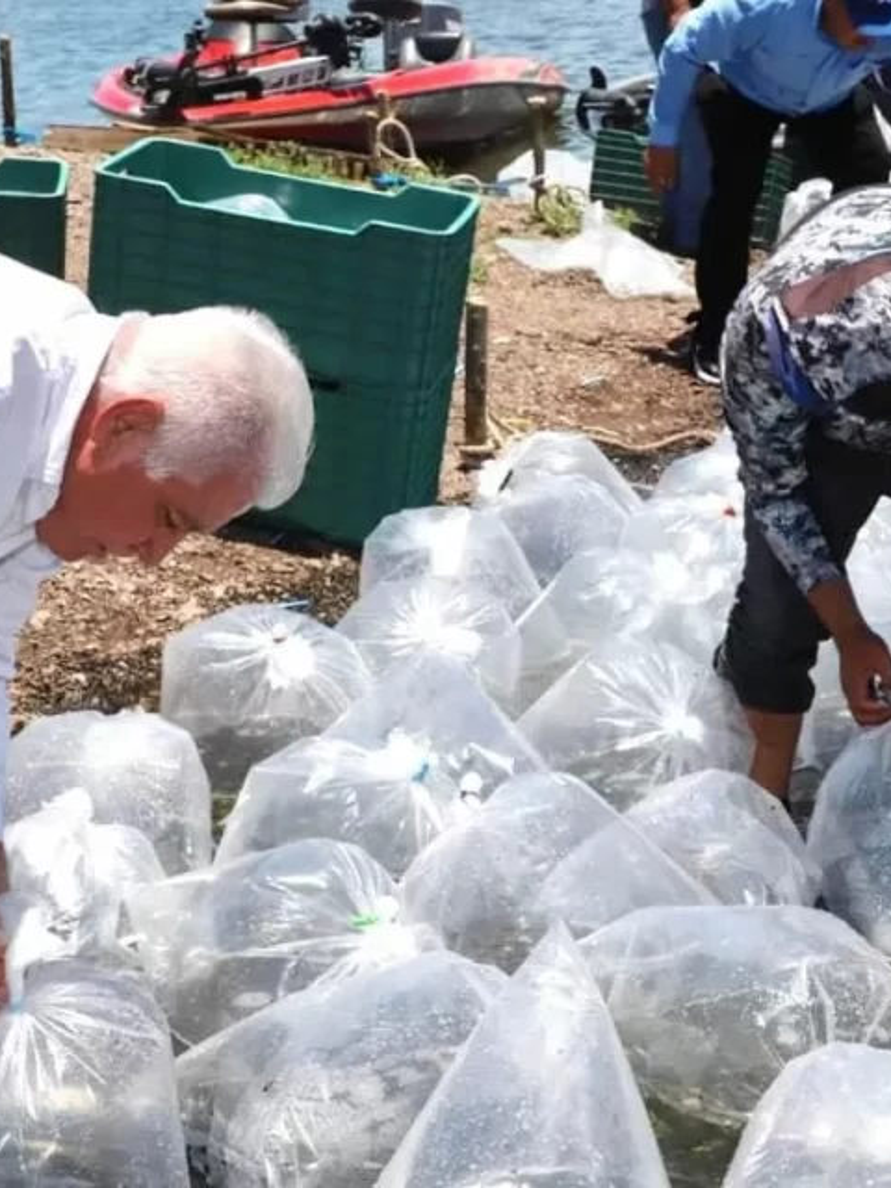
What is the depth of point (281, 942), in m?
2.416
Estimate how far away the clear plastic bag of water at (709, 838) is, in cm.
267.0
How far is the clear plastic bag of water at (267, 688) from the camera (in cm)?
314.8
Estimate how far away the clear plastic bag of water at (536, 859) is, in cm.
249.2
